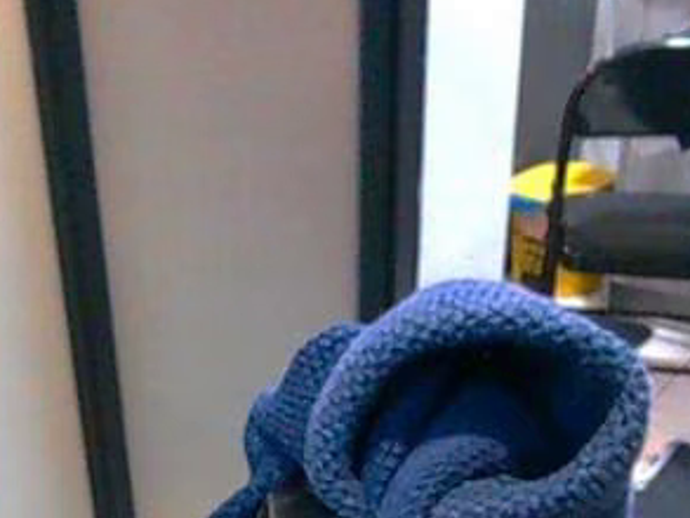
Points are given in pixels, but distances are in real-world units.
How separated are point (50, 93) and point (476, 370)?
2.480 feet

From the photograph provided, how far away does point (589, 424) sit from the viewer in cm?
8.7

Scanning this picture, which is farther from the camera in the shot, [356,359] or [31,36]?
[31,36]

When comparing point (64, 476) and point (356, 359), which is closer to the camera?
point (356, 359)

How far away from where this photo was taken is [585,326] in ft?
0.287

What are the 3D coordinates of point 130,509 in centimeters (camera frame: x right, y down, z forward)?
(-22.1, 25.8, 95.1)

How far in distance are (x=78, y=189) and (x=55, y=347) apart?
5.55 inches

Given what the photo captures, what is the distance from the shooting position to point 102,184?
84.9 cm

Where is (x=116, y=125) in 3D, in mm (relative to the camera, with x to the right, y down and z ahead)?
(-201, -115, 838)

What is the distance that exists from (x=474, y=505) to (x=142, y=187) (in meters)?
0.809

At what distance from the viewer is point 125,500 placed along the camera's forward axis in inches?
37.00

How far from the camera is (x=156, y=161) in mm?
860

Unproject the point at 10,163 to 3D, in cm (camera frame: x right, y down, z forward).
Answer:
(-26.6, -7.5, 75.2)

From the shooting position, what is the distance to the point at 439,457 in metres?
0.084

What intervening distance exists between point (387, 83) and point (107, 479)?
1.531 ft

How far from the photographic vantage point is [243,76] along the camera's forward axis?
34.05 inches

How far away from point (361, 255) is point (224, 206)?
0.505ft

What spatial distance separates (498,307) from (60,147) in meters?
0.765

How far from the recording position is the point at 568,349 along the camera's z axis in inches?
3.42

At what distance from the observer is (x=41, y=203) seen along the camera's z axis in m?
0.799

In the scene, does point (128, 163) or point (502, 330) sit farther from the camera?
point (128, 163)
